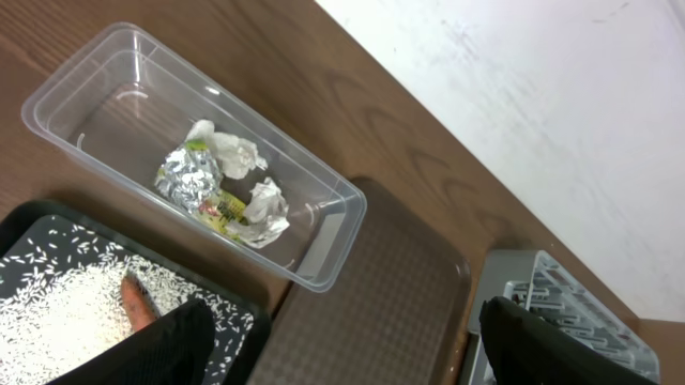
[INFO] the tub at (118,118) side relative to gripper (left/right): Left
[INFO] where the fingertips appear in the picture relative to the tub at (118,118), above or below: Below
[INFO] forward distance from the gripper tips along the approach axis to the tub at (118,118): 316 mm
